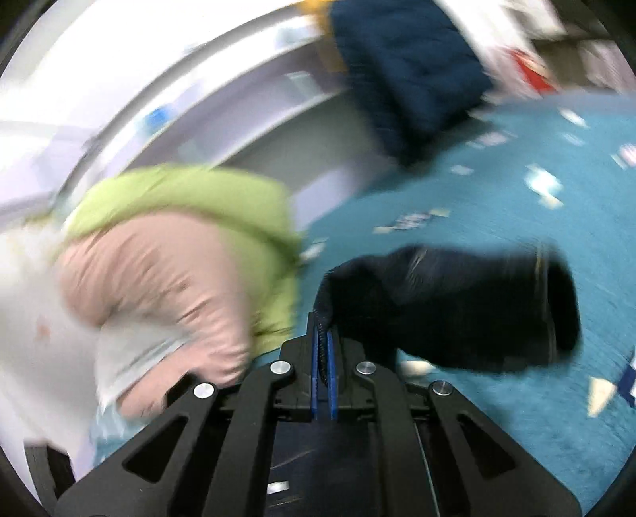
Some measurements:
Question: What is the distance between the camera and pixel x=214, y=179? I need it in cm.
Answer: approx. 54.1cm

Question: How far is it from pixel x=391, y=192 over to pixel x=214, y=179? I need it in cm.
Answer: approx. 52.7cm

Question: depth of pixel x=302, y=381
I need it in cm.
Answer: approx. 7.7cm

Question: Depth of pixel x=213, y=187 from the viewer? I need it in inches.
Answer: approx. 20.0in

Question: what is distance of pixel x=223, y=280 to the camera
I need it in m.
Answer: approx. 0.399m

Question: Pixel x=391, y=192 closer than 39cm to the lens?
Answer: no

